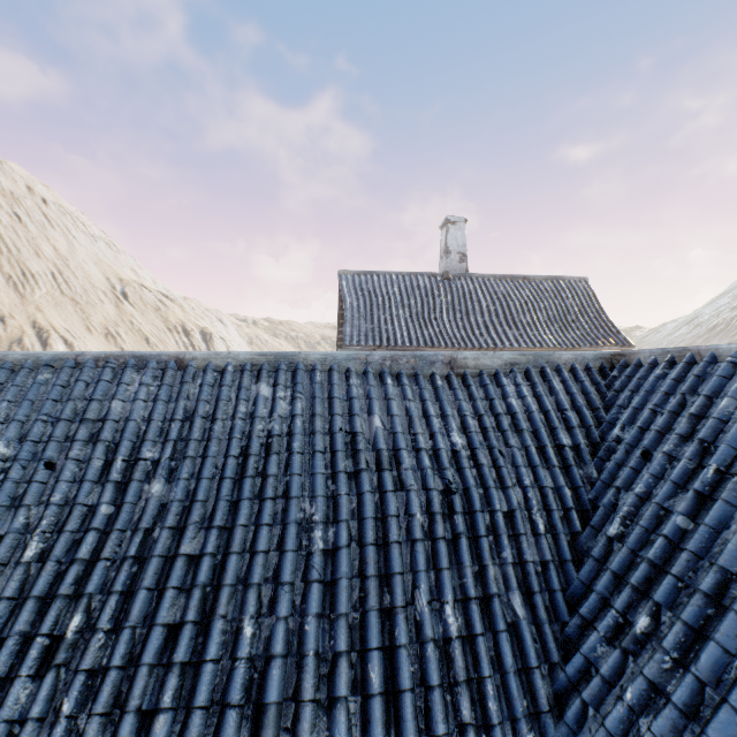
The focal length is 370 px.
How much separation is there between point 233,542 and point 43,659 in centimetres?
126

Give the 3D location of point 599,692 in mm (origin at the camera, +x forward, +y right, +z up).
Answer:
(2303, 1443, -2026)

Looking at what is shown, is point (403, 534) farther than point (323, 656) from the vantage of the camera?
Yes

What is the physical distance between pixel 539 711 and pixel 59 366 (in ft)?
16.1

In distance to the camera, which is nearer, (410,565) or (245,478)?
(410,565)

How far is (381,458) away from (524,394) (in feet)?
5.80

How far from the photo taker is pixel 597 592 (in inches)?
107

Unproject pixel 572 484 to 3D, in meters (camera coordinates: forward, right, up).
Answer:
(3.42, 1.90, -1.08)

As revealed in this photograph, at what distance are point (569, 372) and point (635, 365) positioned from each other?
2.07 feet

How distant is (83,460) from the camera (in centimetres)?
316

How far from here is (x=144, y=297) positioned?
67625 millimetres

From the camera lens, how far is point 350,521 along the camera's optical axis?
3.04 m

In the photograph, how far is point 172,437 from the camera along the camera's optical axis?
3.30 metres

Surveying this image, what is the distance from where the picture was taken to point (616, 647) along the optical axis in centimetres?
242

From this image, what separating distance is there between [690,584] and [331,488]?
2.53 meters

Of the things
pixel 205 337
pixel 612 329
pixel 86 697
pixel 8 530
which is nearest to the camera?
pixel 86 697

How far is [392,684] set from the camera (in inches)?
95.6

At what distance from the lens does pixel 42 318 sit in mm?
48156

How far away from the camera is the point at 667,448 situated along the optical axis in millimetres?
2998

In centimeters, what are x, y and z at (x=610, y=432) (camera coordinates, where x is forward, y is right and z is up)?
(369, 243, -64)

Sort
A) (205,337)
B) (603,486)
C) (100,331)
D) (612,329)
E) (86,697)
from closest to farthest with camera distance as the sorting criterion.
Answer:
(86,697), (603,486), (612,329), (100,331), (205,337)

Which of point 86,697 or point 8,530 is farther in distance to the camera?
point 8,530

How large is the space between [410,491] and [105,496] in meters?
2.49
